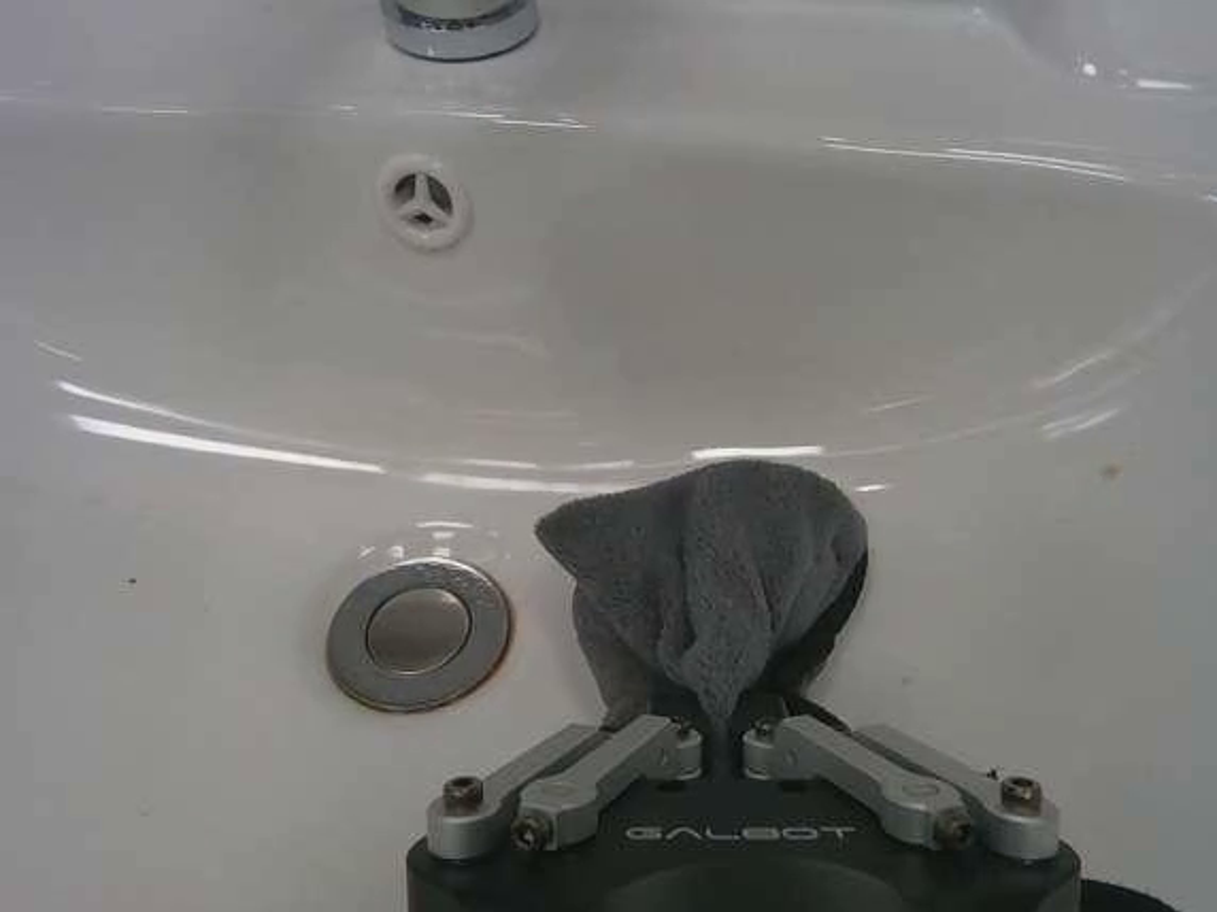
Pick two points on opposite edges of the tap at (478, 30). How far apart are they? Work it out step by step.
Physical size ≈ 4.7 cm
Endpoints: (388, 30), (535, 30)
Apparent size = 535 − 388 = 147 px
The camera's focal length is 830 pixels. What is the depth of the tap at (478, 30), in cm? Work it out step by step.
Distance = focal length × physical size ÷ apparent size = 830 × 4.7 ÷ 147 = 26.5 cm
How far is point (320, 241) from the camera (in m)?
0.26
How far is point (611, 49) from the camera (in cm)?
25.6
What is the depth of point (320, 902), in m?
0.22
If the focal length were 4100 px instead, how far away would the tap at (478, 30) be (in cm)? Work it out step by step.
Distance = focal length × physical size ÷ apparent size = 4100 × 4.7 ÷ 147 = 131.1 cm
